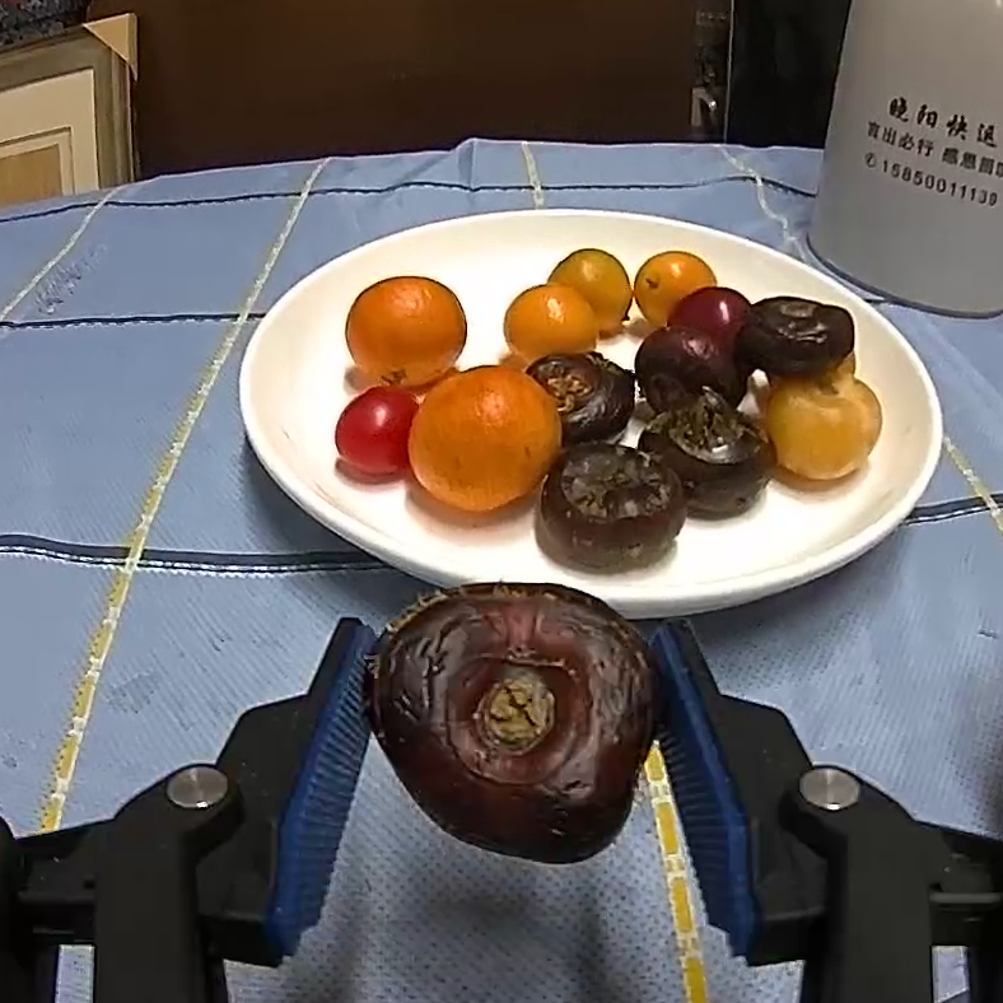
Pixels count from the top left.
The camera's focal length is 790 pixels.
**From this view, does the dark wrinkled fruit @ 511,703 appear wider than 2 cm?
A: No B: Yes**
B

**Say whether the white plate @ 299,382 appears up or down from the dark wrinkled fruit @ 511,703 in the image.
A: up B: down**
A

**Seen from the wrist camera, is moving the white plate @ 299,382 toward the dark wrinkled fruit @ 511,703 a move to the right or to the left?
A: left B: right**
B

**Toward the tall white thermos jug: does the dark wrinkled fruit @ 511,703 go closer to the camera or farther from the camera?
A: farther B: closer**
A

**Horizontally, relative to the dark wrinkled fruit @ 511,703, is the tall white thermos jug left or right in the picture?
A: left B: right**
B

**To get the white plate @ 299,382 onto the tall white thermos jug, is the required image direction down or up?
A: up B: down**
A

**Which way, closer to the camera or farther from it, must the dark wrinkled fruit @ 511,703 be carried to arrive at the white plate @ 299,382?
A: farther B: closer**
A

